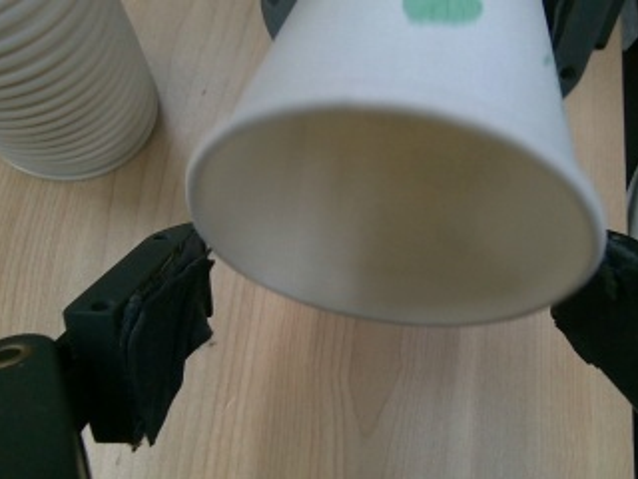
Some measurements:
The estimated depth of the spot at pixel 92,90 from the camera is 5.7 in.
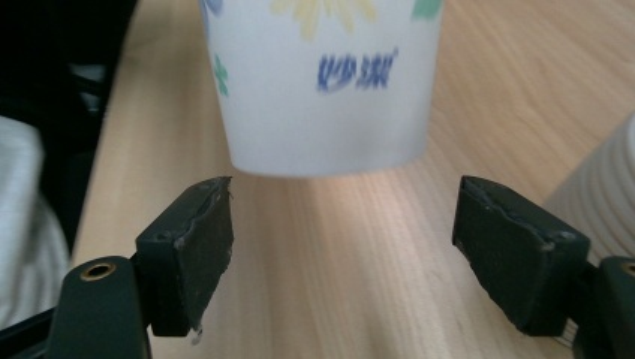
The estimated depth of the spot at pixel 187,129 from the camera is 9.7 in.
